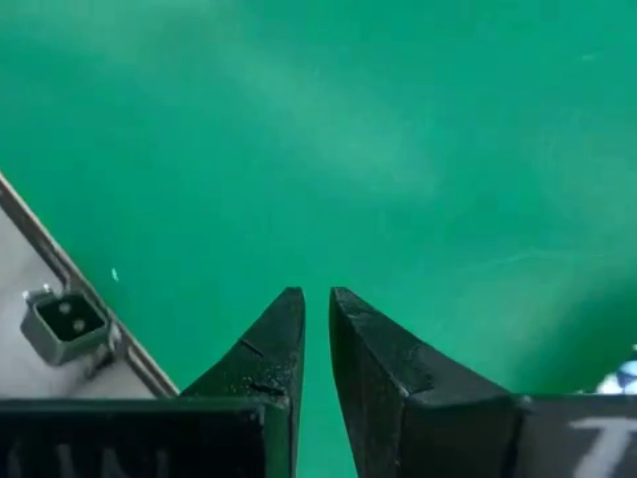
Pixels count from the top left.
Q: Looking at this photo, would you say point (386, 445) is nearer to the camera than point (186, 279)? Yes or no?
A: yes
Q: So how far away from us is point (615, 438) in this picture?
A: Depth: 0.038 m.
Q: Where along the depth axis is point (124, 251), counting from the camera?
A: I'd say 0.329 m.
